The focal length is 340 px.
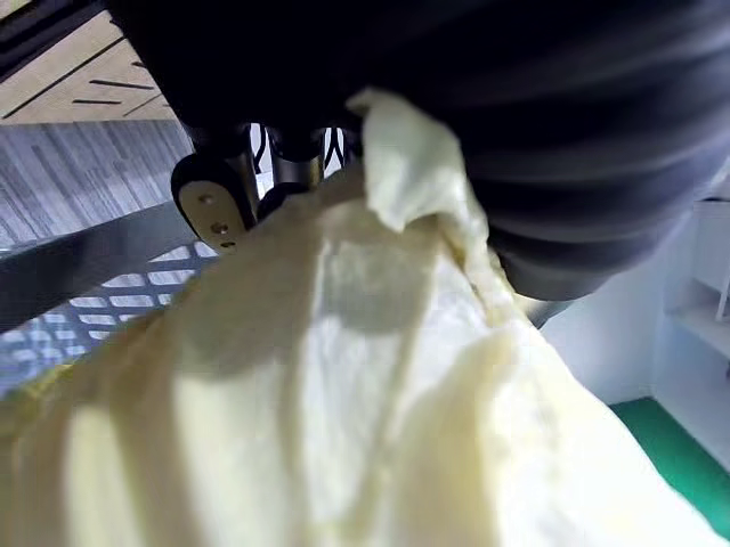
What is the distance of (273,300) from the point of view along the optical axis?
2.70 inches

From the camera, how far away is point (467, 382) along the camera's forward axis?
6.4cm

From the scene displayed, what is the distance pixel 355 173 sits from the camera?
78 millimetres

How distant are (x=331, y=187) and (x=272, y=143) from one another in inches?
1.22

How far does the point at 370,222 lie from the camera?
7.2cm

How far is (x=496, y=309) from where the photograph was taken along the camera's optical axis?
0.071m

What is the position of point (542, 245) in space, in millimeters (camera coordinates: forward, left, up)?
(74, -36, 9)

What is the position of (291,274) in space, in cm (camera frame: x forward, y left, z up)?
(7.1, 1.7, 0.2)

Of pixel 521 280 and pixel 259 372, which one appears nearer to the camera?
pixel 259 372

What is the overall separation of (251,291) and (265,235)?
0.67 inches

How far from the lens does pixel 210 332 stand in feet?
0.217

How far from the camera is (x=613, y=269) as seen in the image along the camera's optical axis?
0.259 feet

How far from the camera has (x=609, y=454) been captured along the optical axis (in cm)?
8.0

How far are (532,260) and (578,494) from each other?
49 millimetres

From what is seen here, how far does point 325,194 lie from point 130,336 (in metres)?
0.051

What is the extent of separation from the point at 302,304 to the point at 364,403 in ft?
0.071

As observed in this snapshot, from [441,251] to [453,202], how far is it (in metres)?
0.012

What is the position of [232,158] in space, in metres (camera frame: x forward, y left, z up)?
(0.094, 0.039, 0.034)

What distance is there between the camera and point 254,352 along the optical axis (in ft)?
0.211

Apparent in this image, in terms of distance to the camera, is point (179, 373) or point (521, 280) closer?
point (179, 373)
